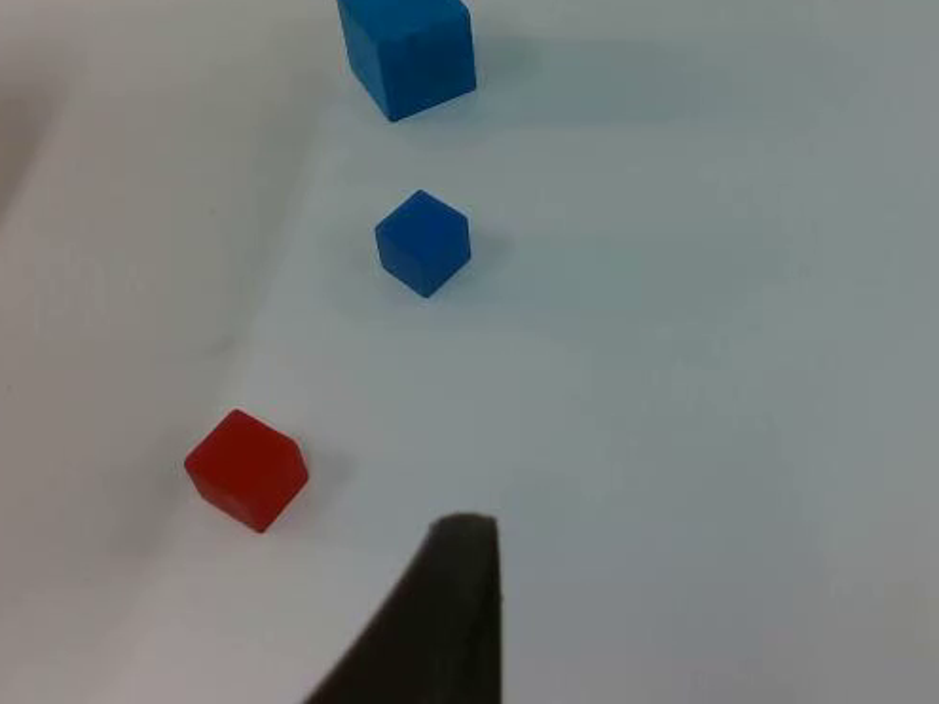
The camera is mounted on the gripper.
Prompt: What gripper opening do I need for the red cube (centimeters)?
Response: 3.7 cm.

